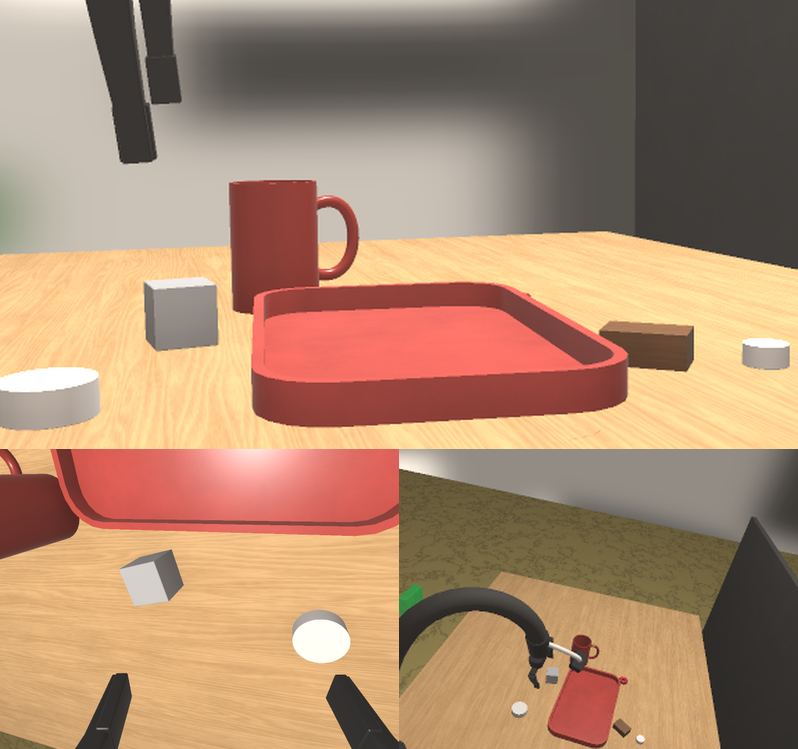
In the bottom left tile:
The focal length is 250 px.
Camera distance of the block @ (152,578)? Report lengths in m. 0.236 m
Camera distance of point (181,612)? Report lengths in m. 0.295 m
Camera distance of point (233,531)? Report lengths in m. 0.213 m
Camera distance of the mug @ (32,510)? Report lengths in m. 0.226 m
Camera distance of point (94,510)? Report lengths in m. 0.267 m
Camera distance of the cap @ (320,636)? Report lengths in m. 0.233 m
